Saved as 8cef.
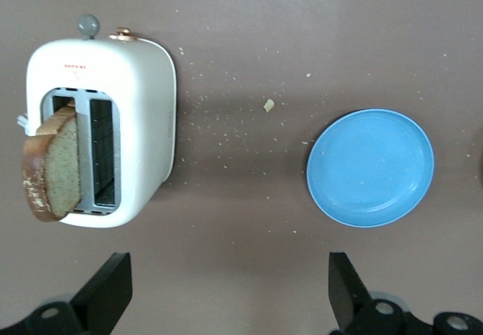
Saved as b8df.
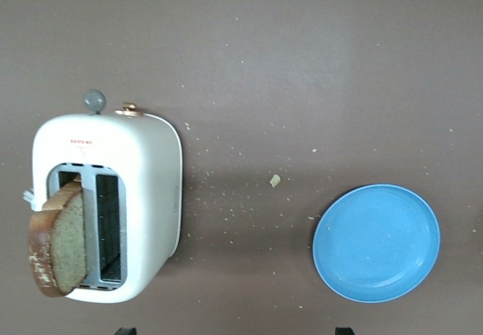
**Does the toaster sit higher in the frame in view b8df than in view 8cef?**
no

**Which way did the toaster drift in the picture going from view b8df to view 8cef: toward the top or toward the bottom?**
toward the top

